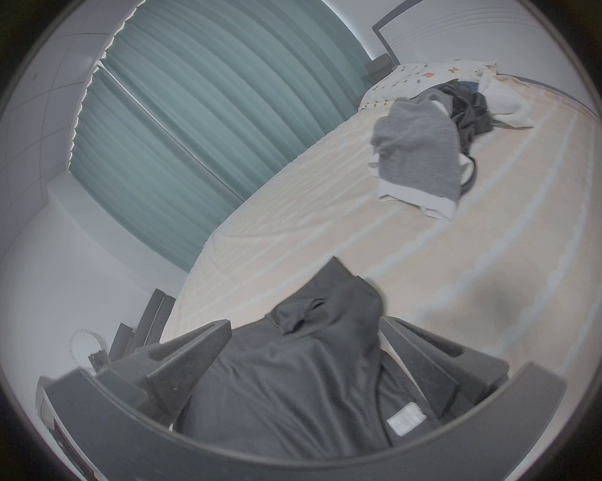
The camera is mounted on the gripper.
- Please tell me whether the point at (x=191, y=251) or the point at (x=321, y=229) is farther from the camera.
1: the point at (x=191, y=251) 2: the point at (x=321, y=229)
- 1
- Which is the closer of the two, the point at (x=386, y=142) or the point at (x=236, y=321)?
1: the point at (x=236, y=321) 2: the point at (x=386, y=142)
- 2
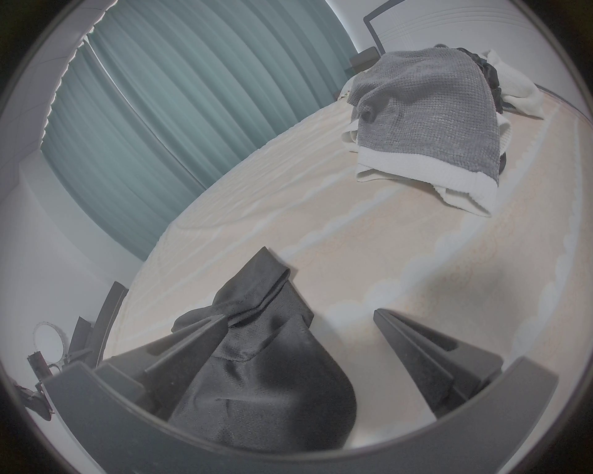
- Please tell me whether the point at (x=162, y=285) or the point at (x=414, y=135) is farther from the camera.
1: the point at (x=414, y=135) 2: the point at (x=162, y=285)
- 2
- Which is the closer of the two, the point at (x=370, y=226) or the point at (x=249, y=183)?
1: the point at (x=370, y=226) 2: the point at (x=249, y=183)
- 1
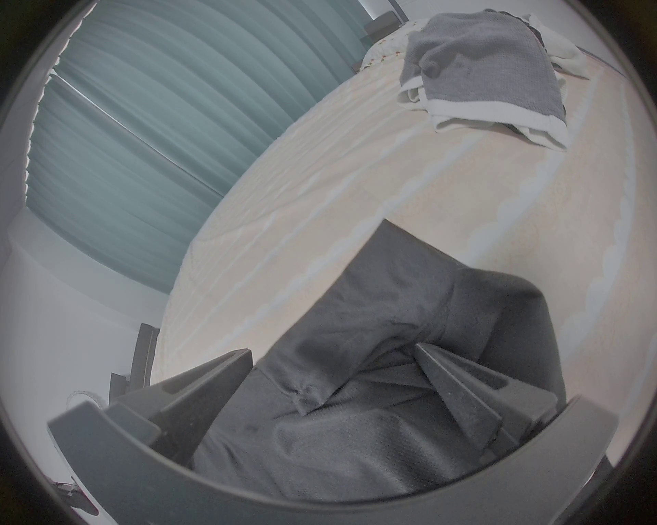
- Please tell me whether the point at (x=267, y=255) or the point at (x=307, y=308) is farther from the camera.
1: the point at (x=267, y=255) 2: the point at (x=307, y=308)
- 1
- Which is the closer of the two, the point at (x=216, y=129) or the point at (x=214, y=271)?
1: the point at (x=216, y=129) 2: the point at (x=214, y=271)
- 2
